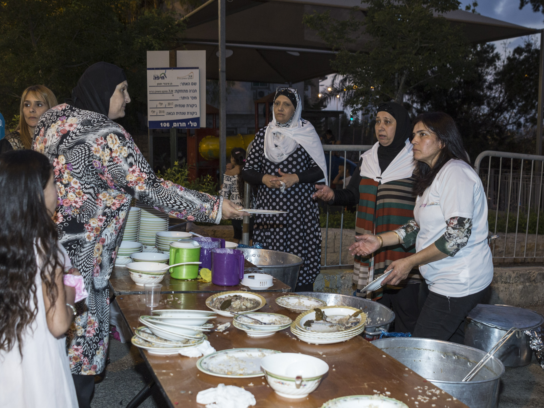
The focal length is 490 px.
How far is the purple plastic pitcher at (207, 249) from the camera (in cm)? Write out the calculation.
Edges: (193, 239), (224, 239)
Real size parallel to the image plane ≈ 17.9 cm
Size in pixels = 224 − 193 = 31 px
Depth = focal length × real size ÷ size in pixels = 490 × 17.9 ÷ 31 = 282.9 cm
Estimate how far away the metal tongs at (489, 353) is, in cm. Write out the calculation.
Edges: (516, 327), (464, 381)
Real size parallel to the image plane ≈ 30.3 cm
Size in pixels = √((516 − 464)² + (381 − 327)²) = 75 px
Depth = focal length × real size ÷ size in pixels = 490 × 30.3 ÷ 75 = 198.0 cm
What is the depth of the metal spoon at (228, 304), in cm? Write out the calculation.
Edges: (219, 306), (266, 324)
Real size parallel to the image plane ≈ 22.1 cm
Size in pixels = √((266 − 219)² + (324 − 306)²) = 50 px
Depth = focal length × real size ÷ size in pixels = 490 × 22.1 ÷ 50 = 216.6 cm
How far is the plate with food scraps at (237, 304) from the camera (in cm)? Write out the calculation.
Edges: (207, 306), (264, 297)
Real size parallel to the image plane ≈ 26.5 cm
Size in pixels = √((264 − 207)² + (306 − 297)²) = 58 px
Depth = focal length × real size ÷ size in pixels = 490 × 26.5 ÷ 58 = 223.9 cm
